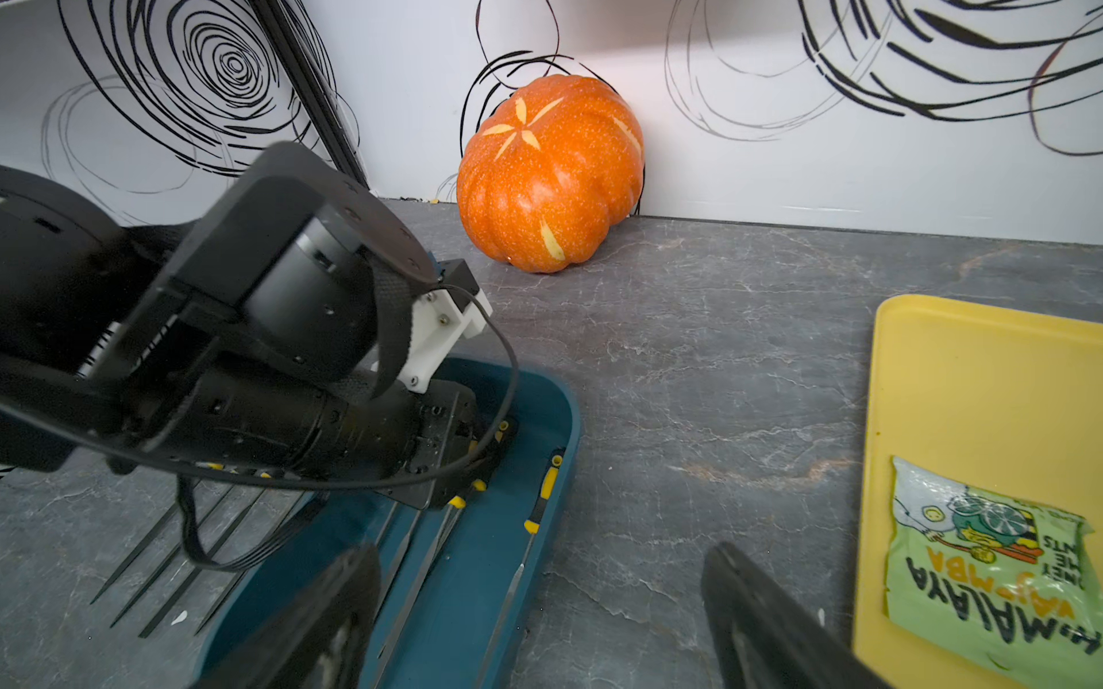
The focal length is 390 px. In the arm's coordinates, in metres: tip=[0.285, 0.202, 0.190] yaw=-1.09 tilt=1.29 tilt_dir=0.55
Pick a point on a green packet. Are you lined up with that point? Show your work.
Green packet: at (990, 580)
Spot straight below the gripper: (612, 688)
Gap right in the picture ~ 0.210 m
Gap up in the picture ~ 0.038 m
Picture right, in the arm's axes = (cos(yaw), sin(yaw)) = (cos(-1.09), sin(-1.09)) = (0.462, -0.887)
Picture up, in the arm's axes = (-sin(yaw), cos(yaw)) = (0.887, 0.462)
Move = gap right * picture right + gap up * picture up = 0.210 * (0.462, -0.887) + 0.038 * (0.887, 0.462) = (0.131, -0.169) m
Goal = tip + move = (0.285, 0.202) + (0.131, -0.169) = (0.416, 0.033) m
Length of the move = sqrt(0.131**2 + (-0.169)**2) = 0.214 m
Lined up (within 0.02 m)? 0.214 >= 0.02, so no
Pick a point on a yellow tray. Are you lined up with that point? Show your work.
Yellow tray: at (986, 379)
Spot straight below the gripper: (612, 688)
Gap right in the picture ~ 0.297 m
Gap up in the picture ~ 0.160 m
Picture right, in the arm's axes = (cos(yaw), sin(yaw)) = (cos(-1.09), sin(-1.09)) = (0.462, -0.887)
Picture up, in the arm's axes = (-sin(yaw), cos(yaw)) = (0.887, 0.462)
Move = gap right * picture right + gap up * picture up = 0.297 * (0.462, -0.887) + 0.160 * (0.887, 0.462) = (0.279, -0.190) m
Goal = tip + move = (0.285, 0.202) + (0.279, -0.190) = (0.564, 0.012) m
Length of the move = sqrt(0.279**2 + (-0.190)**2) = 0.338 m
Lined up (within 0.02 m)? 0.338 >= 0.02, so no
